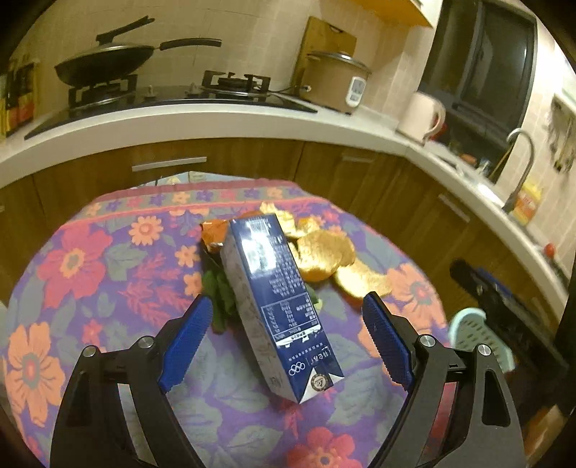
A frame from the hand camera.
> please estimate depth for the surface at (215,62)
No need to be exact. Spell it out.
Six hundred fifty-two millimetres
> i need the depth for the flowered tablecloth @ (108,274)
No need to be exact. Spell it out.
One hundred eighty-five millimetres
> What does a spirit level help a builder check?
It helps check whether a surface is perfectly horizontal or vertical.
> Determine whether the surface at (256,233) is positioned at a distance of less than 300 millimetres from the camera. Reply YES or NO.
YES
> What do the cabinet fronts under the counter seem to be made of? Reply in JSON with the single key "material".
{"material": "wood"}
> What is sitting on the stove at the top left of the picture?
It is a dark wok-style pan with a long handle.
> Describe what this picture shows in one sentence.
A gripper with blue-tipped fingers reaches over a flowery purple cloth in a kitchen, where a tall dark carton lies among what look like peels and scraps.
> Looking at this photo, would you say the surface at (440,283) is nearer to the camera than the point @ (211,234)? Reply YES or NO.
NO
